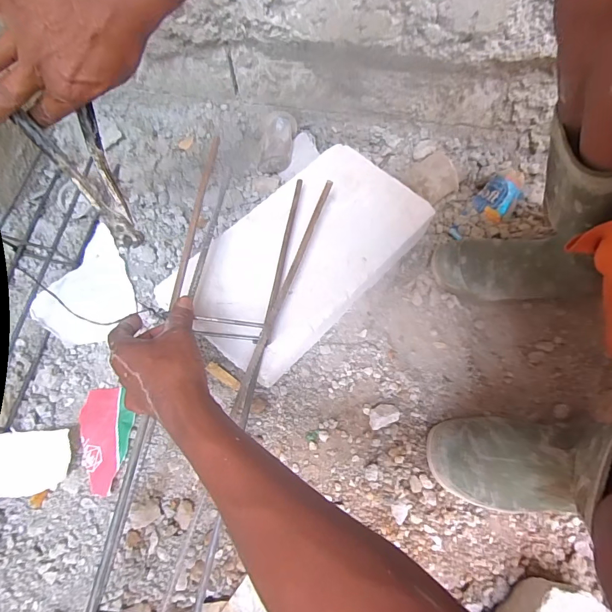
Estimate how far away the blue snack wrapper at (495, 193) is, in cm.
63.6
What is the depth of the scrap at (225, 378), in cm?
53.6
